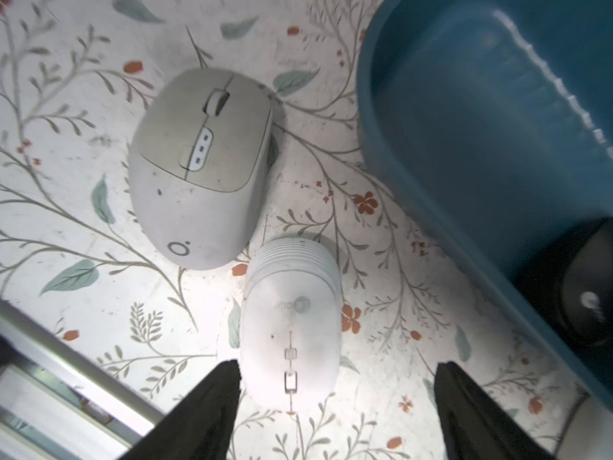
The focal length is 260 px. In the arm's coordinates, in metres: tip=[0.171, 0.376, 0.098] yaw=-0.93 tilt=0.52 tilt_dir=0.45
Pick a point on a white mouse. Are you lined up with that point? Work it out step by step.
White mouse: pixel (291, 313)
Going straight down, the gripper lands at: (332, 326)
Offset right in the image ~ -0.023 m
Offset up in the image ~ 0.010 m
Image right, in the arm's axes = (cos(yaw), sin(yaw)) = (cos(-0.93), sin(-0.93)) = (0.598, -0.802)
Image up, in the arm's axes = (-sin(yaw), cos(yaw)) = (0.802, 0.598)
Move = offset right * image right + offset up * image up = -0.023 * (0.598, -0.802) + 0.010 * (0.802, 0.598) = (-0.006, 0.024) m
Goal = tip + move = (0.171, 0.376) + (-0.006, 0.024) = (0.165, 0.400) m
Distance to move = sqrt((-0.006)**2 + 0.024**2) = 0.025 m
Lined up (within 0.02 m)? 0.025 >= 0.02, so no
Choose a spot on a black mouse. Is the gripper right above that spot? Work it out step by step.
Black mouse: pixel (582, 280)
Going straight down, the gripper lands at: (332, 326)
Offset right in the image ~ 0.153 m
Offset up in the image ~ 0.024 m
Image right, in the arm's axes = (cos(yaw), sin(yaw)) = (cos(-0.93), sin(-0.93)) = (0.598, -0.802)
Image up, in the arm's axes = (-sin(yaw), cos(yaw)) = (0.802, 0.598)
Move = offset right * image right + offset up * image up = 0.153 * (0.598, -0.802) + 0.024 * (0.802, 0.598) = (0.111, -0.108) m
Goal = tip + move = (0.171, 0.376) + (0.111, -0.108) = (0.282, 0.268) m
Distance to move = sqrt(0.111**2 + (-0.108)**2) = 0.155 m
Lined up (within 0.02 m)? 0.155 >= 0.02, so no
